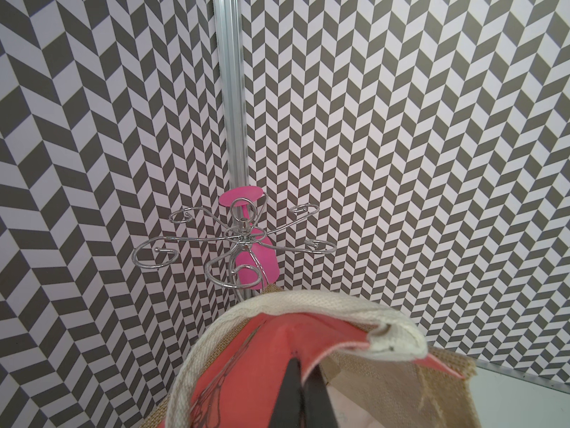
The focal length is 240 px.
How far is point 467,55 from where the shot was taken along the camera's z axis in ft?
1.11

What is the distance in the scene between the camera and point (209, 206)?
46.4 centimetres

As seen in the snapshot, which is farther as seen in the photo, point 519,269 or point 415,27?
point 519,269

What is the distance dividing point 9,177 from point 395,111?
46.6 centimetres

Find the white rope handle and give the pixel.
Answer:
[316,301]

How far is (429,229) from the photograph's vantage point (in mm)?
448

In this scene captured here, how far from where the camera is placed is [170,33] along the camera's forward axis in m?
0.33

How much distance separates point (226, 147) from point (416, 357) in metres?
0.46

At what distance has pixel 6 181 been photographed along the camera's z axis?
20.3 centimetres

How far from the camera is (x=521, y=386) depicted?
48.0 centimetres

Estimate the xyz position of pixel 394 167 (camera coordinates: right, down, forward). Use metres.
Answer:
(0.195, -0.076, 0.426)

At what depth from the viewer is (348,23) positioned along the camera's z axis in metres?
0.36

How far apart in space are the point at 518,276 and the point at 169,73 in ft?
2.15

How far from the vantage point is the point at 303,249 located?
0.54 meters

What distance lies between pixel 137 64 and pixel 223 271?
397 millimetres

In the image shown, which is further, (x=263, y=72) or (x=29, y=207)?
(x=263, y=72)

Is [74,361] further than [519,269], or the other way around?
[519,269]

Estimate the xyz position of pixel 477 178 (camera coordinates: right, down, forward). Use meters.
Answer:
(0.318, -0.054, 0.391)
